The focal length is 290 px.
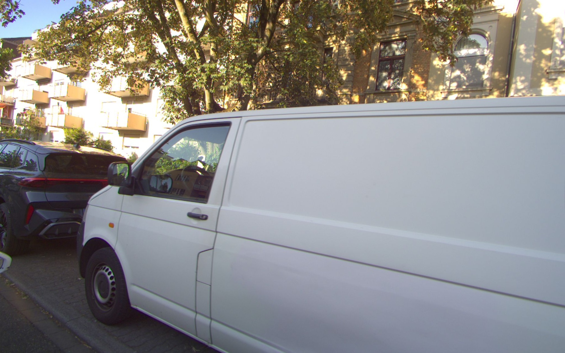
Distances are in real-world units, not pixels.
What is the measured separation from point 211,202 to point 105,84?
11.7m

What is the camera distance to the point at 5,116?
1536 inches

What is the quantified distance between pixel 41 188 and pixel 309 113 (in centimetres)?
390

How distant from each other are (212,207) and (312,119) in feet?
4.66

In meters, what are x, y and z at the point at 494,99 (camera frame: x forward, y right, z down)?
(1.34, 0.97, -0.37)

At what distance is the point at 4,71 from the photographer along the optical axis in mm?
10417

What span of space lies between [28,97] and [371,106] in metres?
42.4

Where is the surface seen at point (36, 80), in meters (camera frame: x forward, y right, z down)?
(34.17, -29.14, -11.74)

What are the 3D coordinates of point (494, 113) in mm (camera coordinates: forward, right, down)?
(1286, 934, -302)

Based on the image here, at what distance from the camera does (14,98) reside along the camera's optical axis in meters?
38.5

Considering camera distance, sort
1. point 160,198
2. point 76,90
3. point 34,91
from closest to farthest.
point 160,198 < point 76,90 < point 34,91

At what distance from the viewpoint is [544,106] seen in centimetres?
126

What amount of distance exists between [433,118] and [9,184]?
5.02m

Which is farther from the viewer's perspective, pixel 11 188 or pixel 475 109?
pixel 11 188

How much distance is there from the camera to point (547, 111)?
125cm

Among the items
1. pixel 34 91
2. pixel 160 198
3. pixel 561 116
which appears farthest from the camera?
pixel 34 91

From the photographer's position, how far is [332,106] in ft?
5.28

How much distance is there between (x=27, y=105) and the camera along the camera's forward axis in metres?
36.2

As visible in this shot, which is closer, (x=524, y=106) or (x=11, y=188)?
(x=524, y=106)

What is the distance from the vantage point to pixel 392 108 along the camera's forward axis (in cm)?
146

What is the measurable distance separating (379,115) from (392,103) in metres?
0.09

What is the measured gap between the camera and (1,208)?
13.1ft

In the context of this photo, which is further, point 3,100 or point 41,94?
point 3,100
